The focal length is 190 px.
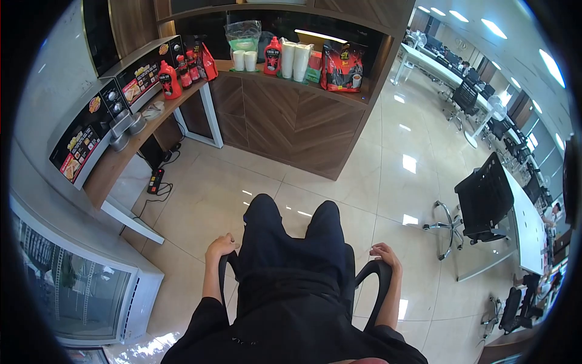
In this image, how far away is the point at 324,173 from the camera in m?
1.448

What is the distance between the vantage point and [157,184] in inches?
50.34

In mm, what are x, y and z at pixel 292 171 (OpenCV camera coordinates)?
(-19, -79, 1510)

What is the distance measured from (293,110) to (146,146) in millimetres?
1284

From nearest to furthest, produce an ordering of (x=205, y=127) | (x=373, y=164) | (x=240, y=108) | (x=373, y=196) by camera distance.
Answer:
1. (x=240, y=108)
2. (x=373, y=196)
3. (x=373, y=164)
4. (x=205, y=127)

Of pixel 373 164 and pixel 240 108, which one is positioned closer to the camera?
pixel 240 108

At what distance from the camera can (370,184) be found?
151.4 centimetres

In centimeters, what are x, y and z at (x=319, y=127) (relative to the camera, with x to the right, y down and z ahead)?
(15.2, -33.1, 110.8)

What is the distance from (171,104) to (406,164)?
6.663 feet

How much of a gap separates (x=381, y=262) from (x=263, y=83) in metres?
1.064

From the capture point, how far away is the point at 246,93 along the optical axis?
1.064 meters

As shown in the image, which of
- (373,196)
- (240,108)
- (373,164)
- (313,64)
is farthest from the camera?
(373,164)

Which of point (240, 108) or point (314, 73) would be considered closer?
point (314, 73)

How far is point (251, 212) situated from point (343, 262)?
420 mm

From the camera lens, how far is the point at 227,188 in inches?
53.32

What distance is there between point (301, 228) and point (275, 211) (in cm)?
49.7

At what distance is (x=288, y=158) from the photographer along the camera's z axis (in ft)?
4.751

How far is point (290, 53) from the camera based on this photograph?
2.540 feet

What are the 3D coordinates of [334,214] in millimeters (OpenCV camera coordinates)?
(173, 146, 779)

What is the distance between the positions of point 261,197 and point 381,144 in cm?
153.8

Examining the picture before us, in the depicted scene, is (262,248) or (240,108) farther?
(240,108)

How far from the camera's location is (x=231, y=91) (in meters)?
1.095

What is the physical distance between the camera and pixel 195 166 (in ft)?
4.725
